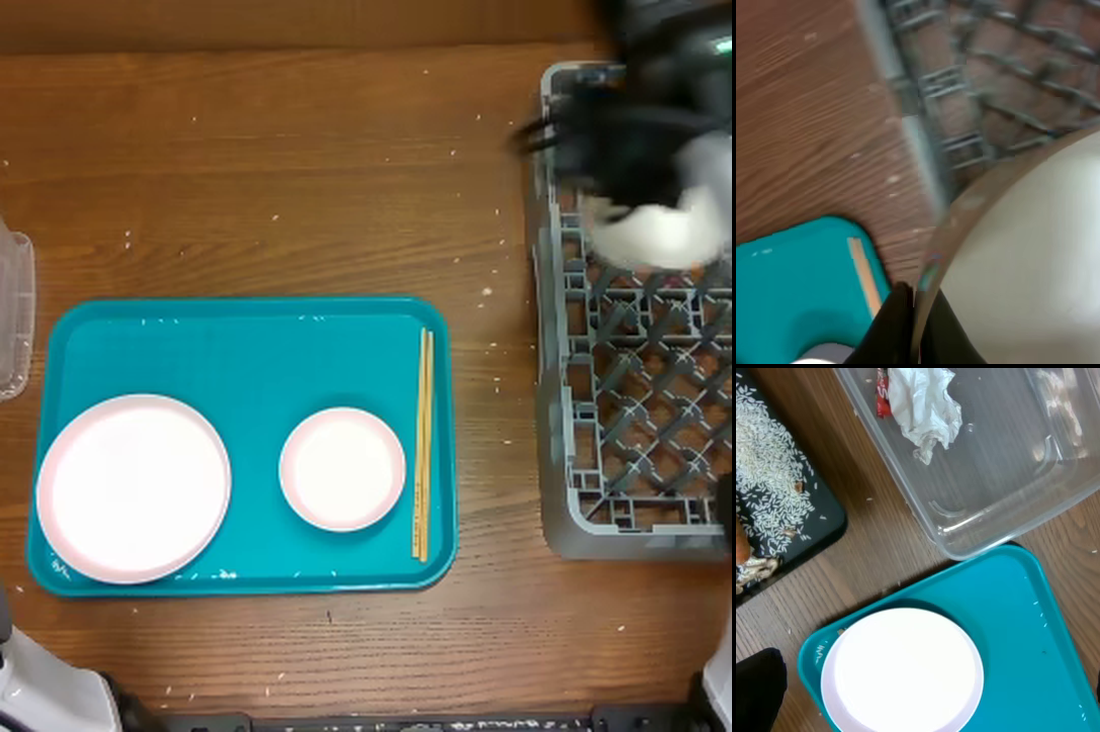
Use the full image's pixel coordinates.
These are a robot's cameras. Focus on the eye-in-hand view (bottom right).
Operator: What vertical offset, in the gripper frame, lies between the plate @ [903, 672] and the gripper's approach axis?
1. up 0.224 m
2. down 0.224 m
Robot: 2
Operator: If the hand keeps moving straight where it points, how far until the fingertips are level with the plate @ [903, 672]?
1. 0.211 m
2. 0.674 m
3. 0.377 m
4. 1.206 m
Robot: 1
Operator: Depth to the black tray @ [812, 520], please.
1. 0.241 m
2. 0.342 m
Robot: 2
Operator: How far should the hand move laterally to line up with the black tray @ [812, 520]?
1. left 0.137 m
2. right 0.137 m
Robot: 1
